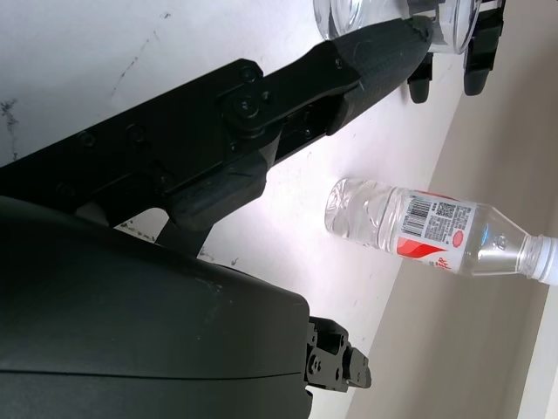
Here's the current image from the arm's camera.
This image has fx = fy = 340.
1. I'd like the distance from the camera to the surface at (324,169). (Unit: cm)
27.6cm
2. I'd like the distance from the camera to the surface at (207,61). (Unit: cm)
14.9cm
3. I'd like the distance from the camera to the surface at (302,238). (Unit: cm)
27.5cm
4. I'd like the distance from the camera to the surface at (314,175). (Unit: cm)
26.2cm
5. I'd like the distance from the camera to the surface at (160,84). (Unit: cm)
13.3cm
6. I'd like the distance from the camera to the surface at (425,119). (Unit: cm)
54.9cm
